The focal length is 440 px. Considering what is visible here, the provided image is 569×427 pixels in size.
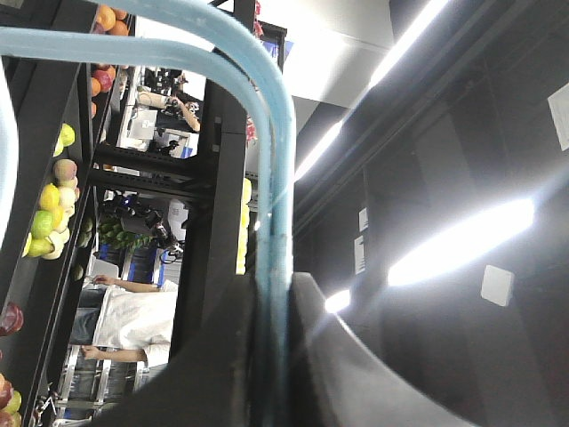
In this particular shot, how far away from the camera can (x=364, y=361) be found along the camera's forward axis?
0.08m

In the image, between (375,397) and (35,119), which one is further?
(35,119)

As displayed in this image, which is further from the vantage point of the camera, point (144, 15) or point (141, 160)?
point (141, 160)

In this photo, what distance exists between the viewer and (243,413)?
71 mm

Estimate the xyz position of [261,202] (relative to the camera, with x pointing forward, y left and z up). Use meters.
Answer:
(0.120, 0.003, -0.002)

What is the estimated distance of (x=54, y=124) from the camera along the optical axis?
1.15 m

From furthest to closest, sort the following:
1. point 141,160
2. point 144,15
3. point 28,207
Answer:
point 141,160
point 28,207
point 144,15

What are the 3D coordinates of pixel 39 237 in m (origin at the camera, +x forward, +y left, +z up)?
(1.231, 0.652, -0.120)

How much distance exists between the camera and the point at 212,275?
142.2 cm

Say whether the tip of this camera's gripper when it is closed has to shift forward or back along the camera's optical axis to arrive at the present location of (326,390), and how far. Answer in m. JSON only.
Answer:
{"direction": "back", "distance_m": 0.051}

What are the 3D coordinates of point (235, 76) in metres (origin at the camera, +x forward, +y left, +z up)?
(0.131, 0.012, 0.035)

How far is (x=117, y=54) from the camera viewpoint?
14.3 centimetres

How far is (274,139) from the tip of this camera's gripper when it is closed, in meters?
0.05

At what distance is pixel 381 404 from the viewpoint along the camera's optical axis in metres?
0.06

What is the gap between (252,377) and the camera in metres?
0.11

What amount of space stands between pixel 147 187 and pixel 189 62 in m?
1.84

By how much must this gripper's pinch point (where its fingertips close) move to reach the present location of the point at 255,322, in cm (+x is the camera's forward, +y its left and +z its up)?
(-1.2, 0.5, -0.2)

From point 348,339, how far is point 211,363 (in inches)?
1.06

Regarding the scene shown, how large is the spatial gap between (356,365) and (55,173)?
1542 millimetres

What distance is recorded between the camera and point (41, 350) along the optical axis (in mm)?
1425

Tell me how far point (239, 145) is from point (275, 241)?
61.53 inches

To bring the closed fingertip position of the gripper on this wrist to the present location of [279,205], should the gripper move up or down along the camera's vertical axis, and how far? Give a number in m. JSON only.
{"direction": "up", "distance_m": 0.027}

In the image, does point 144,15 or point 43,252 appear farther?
point 43,252

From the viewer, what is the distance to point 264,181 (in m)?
0.12

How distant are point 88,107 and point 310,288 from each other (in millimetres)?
1537

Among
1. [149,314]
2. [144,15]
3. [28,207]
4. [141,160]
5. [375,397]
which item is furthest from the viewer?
[149,314]

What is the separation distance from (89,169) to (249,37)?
185.4 centimetres
